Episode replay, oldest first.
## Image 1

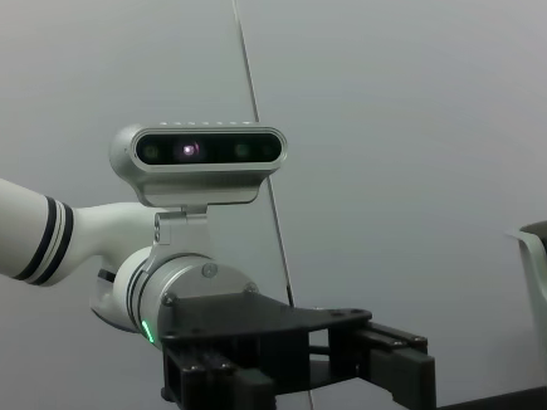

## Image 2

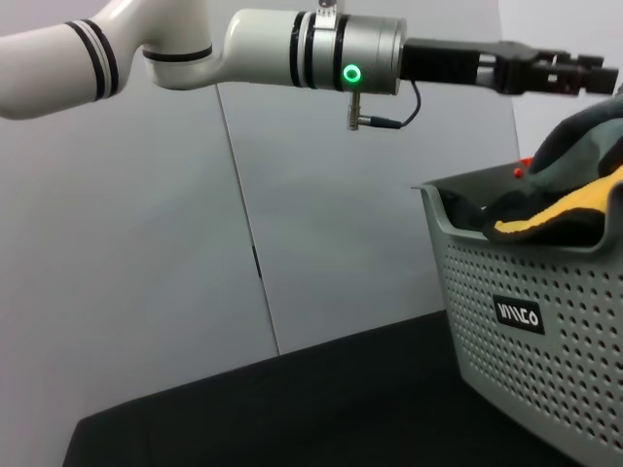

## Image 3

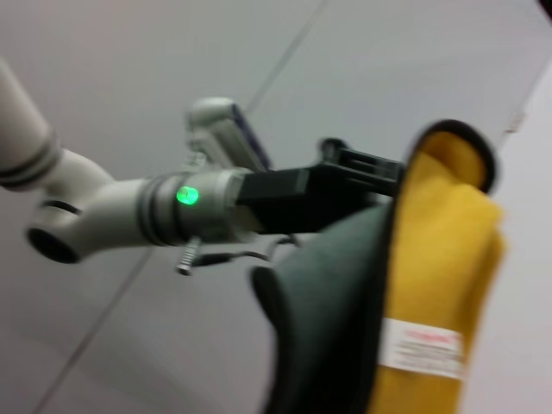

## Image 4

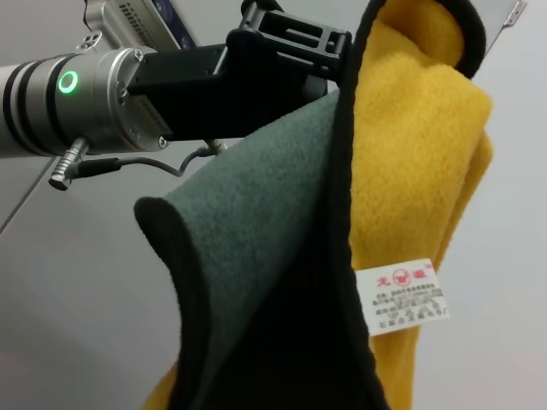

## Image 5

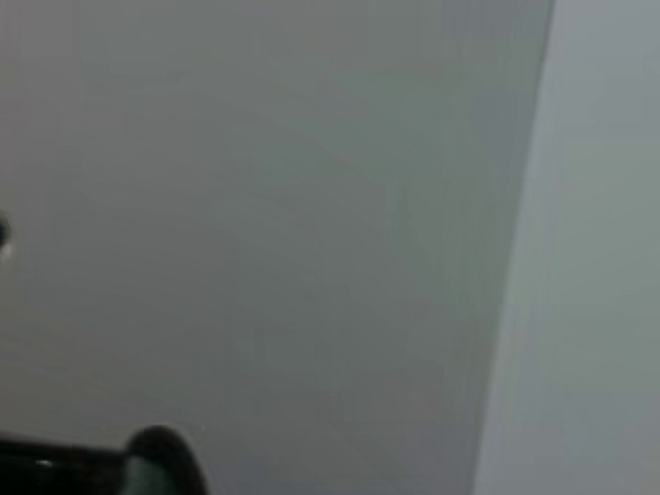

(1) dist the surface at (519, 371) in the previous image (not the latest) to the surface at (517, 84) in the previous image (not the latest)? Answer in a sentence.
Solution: In the real scene, the surface at (519, 371) in the previous image (not the latest) and the surface at (517, 84) in the previous image (not the latest) are separated by 0.382m, point to point.
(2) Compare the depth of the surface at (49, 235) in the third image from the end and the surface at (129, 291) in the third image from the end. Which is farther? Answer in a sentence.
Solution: Between the surface at (129, 291) in the third image from the end and the surface at (49, 235) in the third image from the end, the one that lies farther from the camera is the surface at (129, 291) in the third image from the end.
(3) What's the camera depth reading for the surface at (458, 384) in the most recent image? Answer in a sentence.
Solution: Looking through the camera, the surface at (458, 384) in the most recent image is about 0.872m away.
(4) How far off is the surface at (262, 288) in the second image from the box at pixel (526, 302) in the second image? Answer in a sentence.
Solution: In the real scene, the box at pixel (526, 302) in the second image and the surface at (262, 288) in the second image are separated by 0.406m, point to point.
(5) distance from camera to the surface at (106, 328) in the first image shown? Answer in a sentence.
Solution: The camera sees the surface at (106, 328) in the first image shown at a depth of 0.714m.
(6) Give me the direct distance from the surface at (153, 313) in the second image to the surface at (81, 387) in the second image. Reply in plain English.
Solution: Straight-line distance, the surface at (153, 313) in the second image to the surface at (81, 387) in the second image: 0.117m.
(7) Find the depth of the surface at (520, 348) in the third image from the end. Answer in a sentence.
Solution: From where the picture was taken, the surface at (520, 348) in the third image from the end is about 0.642m away.
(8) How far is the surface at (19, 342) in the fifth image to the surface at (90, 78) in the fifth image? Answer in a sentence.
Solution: The 3D distance between the surface at (19, 342) in the fifth image and the surface at (90, 78) in the fifth image comes to 0.173m.
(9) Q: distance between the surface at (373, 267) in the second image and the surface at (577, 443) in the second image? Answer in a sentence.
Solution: distance from the surface at (373, 267) in the second image to the surface at (577, 443) in the second image is roughly 0.416m
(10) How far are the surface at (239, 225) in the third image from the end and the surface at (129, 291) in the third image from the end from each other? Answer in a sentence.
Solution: The Euclidean distance from the surface at (239, 225) in the third image from the end to the surface at (129, 291) in the third image from the end measures 0.381m.
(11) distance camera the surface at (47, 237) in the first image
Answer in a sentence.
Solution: Relative to the camera, the surface at (47, 237) in the first image sits at a depth of 0.425m.
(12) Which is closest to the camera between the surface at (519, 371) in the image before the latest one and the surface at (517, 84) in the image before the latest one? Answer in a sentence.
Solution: Between the surface at (519, 371) in the image before the latest one and the surface at (517, 84) in the image before the latest one, the one more in the foreground is the surface at (519, 371) in the image before the latest one.
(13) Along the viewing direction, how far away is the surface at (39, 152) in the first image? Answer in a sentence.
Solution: Seen from the camera, the surface at (39, 152) in the first image lies at a depth of 0.703m.
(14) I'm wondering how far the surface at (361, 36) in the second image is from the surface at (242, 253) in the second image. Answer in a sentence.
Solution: Between the surface at (242, 253) in the second image and the surface at (361, 36) in the second image, the distance is 0.379m.
